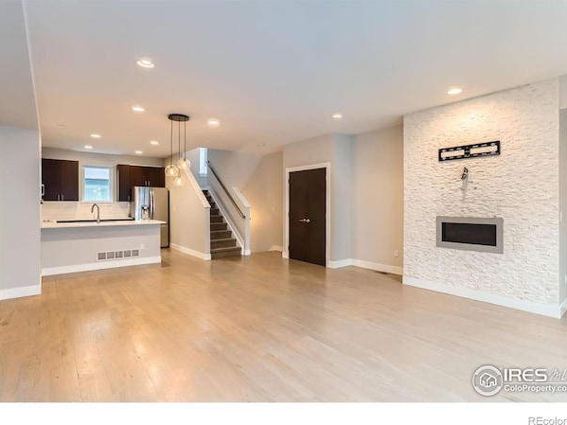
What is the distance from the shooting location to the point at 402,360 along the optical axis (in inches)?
98.9

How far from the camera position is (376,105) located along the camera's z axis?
438 cm

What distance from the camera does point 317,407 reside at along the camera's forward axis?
1.92m

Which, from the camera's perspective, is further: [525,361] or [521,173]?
[521,173]

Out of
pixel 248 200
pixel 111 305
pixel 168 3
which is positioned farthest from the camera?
pixel 248 200

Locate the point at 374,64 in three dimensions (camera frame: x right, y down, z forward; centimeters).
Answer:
(93, -150, 310)

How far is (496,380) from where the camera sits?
2.24 meters

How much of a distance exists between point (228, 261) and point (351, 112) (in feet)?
13.5

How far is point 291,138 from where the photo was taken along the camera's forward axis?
6.59 meters

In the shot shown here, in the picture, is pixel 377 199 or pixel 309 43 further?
pixel 377 199

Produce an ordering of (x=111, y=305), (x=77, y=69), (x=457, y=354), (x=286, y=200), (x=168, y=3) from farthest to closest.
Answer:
(x=286, y=200) > (x=111, y=305) > (x=77, y=69) > (x=457, y=354) > (x=168, y=3)

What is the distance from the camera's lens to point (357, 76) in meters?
3.38

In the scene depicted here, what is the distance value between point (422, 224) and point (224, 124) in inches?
145

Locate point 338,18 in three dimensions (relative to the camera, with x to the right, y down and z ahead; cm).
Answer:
(42, -149, 234)

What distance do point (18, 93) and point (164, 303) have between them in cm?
274

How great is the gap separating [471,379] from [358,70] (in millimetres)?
2972

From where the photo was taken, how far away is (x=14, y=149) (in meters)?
4.23

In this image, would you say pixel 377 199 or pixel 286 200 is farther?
pixel 286 200

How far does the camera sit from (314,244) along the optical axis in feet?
21.4

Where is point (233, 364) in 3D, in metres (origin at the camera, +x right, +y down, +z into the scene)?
(-0.40, 1.22, 2.45)

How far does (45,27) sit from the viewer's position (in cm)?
242

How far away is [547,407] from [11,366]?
3848 millimetres

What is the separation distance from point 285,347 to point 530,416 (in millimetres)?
1734
